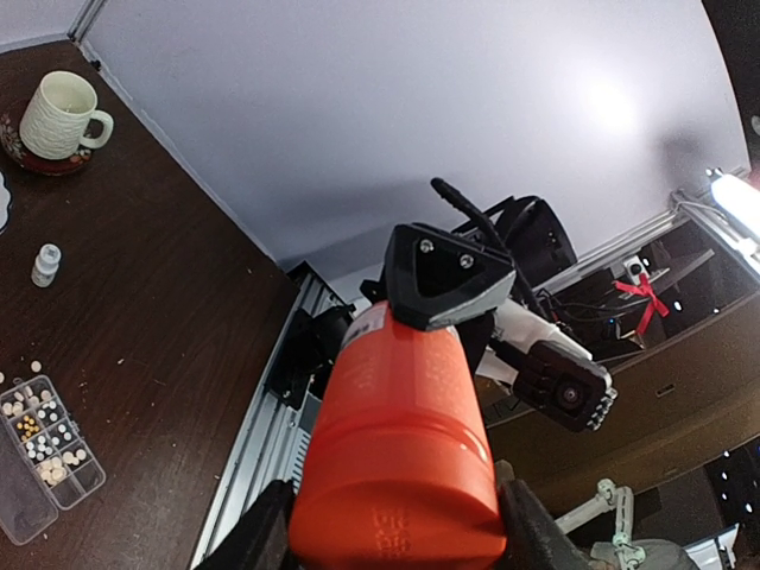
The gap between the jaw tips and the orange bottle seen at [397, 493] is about 27 mm.
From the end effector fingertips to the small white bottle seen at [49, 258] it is 444 mm.
